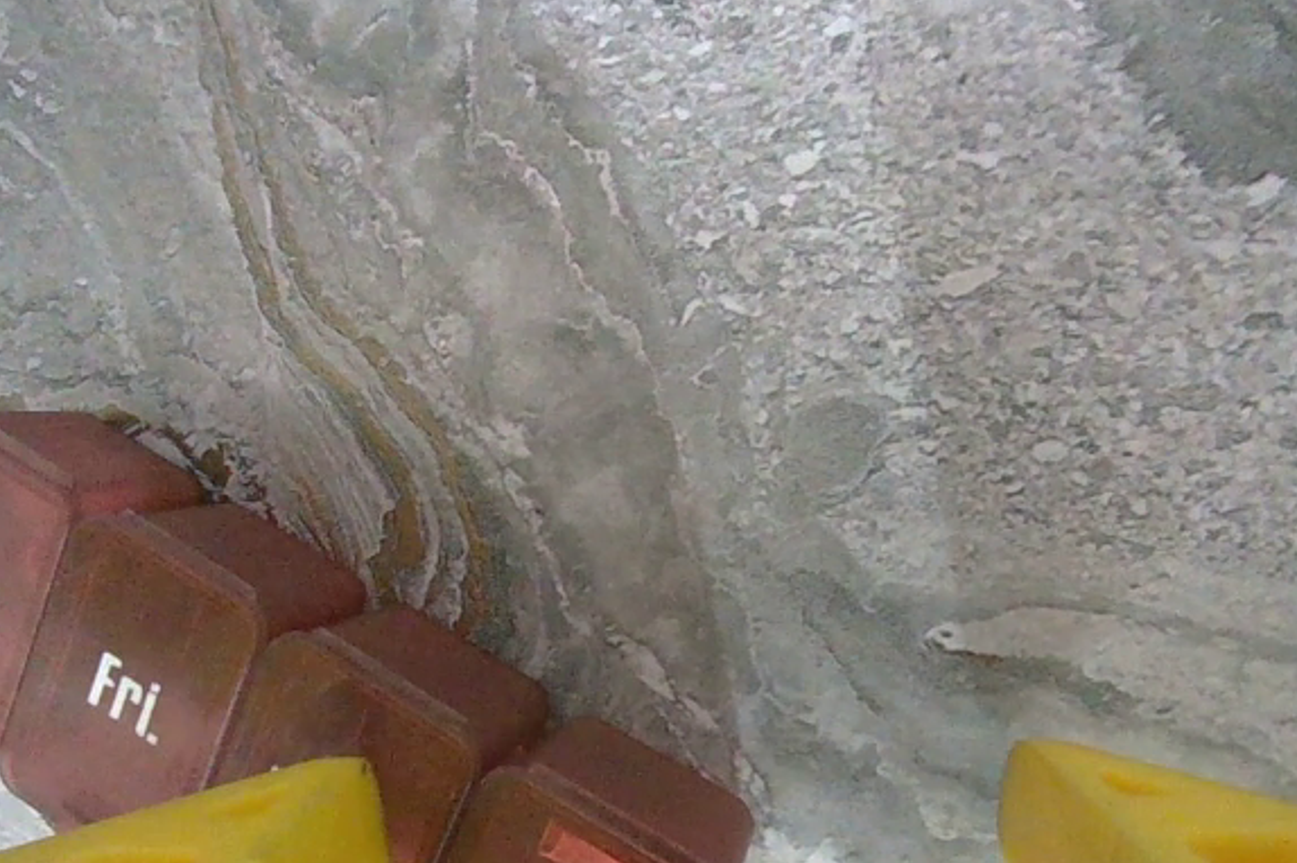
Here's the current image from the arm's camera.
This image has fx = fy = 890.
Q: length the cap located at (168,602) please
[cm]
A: Approximately 4cm.
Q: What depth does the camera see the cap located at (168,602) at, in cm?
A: 10cm.
